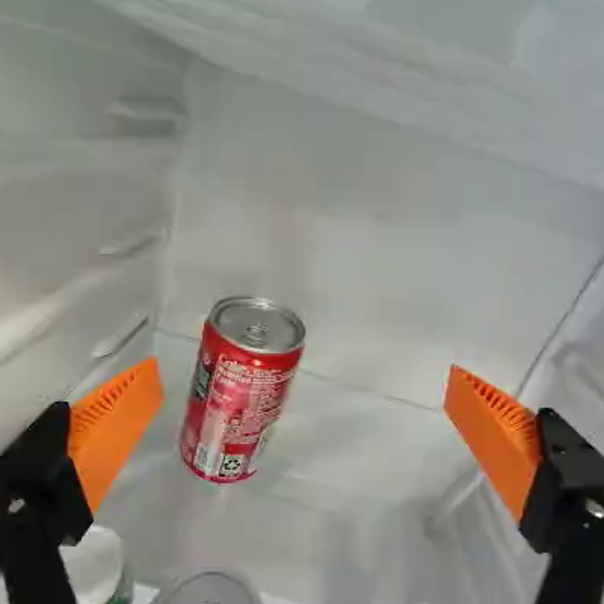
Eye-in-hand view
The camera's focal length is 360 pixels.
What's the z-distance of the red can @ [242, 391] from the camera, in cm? From where the picture was taken, the red can @ [242, 391] is about 19.0 cm away.
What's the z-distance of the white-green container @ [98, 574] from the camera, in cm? From where the picture was taken, the white-green container @ [98, 574] is about 19.2 cm away.
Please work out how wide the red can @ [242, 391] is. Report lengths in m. The width across the red can @ [242, 391] works out to 0.052 m.
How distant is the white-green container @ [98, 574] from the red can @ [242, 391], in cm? Measured in 3D, the distance from the red can @ [242, 391] to the white-green container @ [98, 574] is 12.7 cm.
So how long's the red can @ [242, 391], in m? The physical length of the red can @ [242, 391] comes to roughly 0.114 m.
